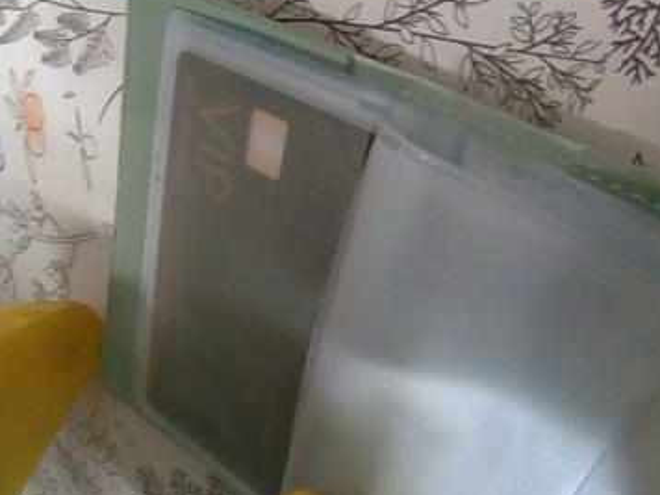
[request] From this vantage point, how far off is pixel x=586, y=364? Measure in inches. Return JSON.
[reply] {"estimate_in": 3.9}
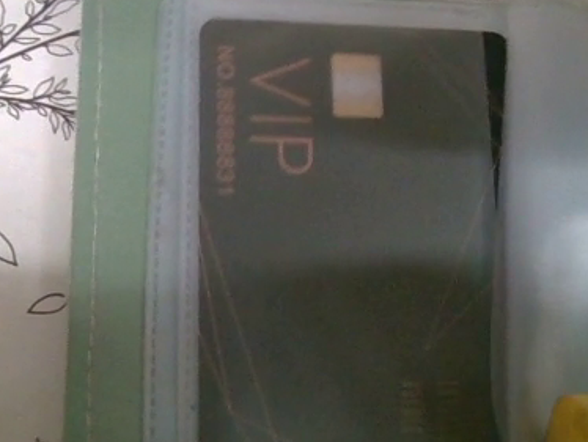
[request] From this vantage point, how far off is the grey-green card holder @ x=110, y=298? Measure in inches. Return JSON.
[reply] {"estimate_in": 3.6}
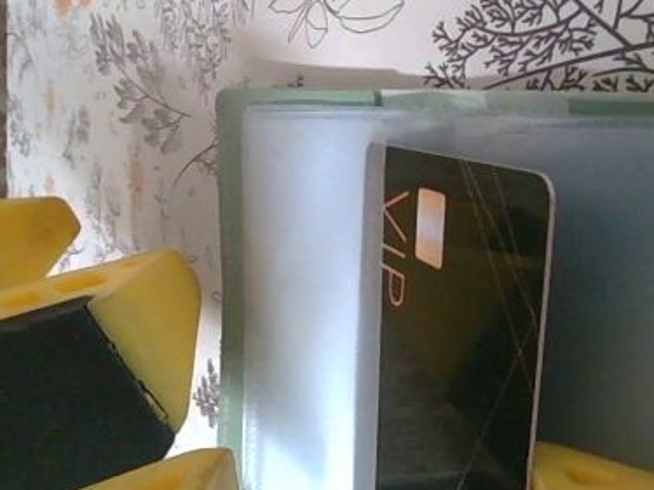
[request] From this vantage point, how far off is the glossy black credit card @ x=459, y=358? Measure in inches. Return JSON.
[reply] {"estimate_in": 3.8}
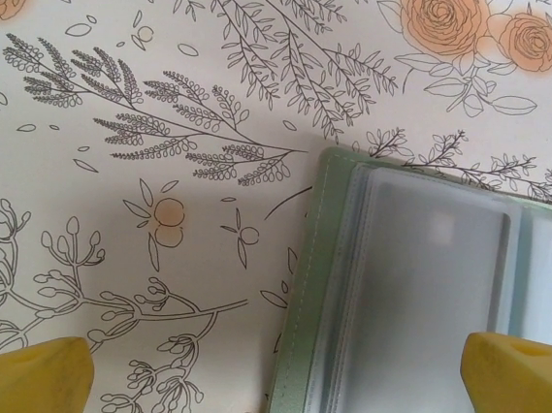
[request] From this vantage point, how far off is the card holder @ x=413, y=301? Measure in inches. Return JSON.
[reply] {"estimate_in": 5.1}
